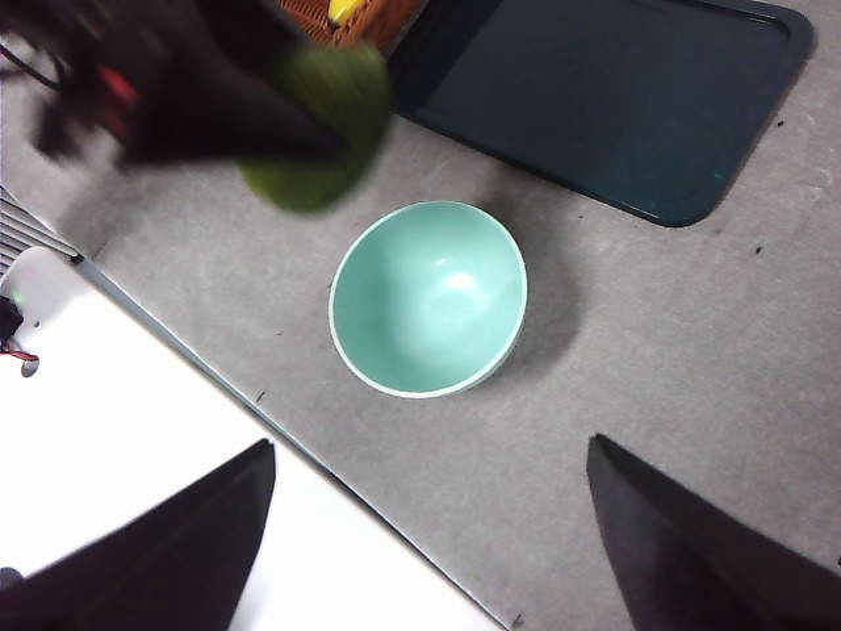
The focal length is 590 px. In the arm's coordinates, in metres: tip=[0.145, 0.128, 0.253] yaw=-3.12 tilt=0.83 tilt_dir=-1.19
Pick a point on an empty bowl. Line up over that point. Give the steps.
Empty bowl: pixel (430, 300)
Where the gripper would land: (578, 524)
Error right in the picture ≈ -0.084 m
Error up in the picture ≈ 0.140 m
Picture right, in the arm's axes = (cos(yaw), sin(yaw)) = (cos(-3.12), sin(-3.12)) = (-1.000, -0.022)
Picture up, in the arm's axes = (-sin(yaw), cos(yaw)) = (0.022, -1.000)
Move = error right × picture right + error up × picture up = -0.084 × (-1.000, -0.022) + 0.140 × (0.022, -1.000) = (0.087, -0.138) m
New position = tip + move = (0.145, 0.128) + (0.087, -0.138) = (0.232, -0.010) m
Distance to move = √(0.087² + (-0.138)²) = 0.163 m
Lined up before the move (within 0.02 m)? 0.163 ≥ 0.02, so no
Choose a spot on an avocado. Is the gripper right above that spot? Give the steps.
Avocado: pixel (355, 111)
Where the gripper would land: (578, 524)
Error right in the picture ≈ -0.048 m
Error up in the picture ≈ 0.137 m
Picture right, in the arm's axes = (cos(yaw), sin(yaw)) = (cos(-3.12), sin(-3.12)) = (-1.000, -0.022)
Picture up, in the arm's axes = (-sin(yaw), cos(yaw)) = (0.022, -1.000)
Move = error right × picture right + error up × picture up = -0.048 × (-1.000, -0.022) + 0.137 × (0.022, -1.000) = (0.051, -0.136) m
New position = tip + move = (0.145, 0.128) + (0.051, -0.136) = (0.196, -0.008) m
Distance to move = √(0.051² + (-0.136)²) = 0.145 m
Lined up (within 0.02 m)? 0.145 ≥ 0.02, so no
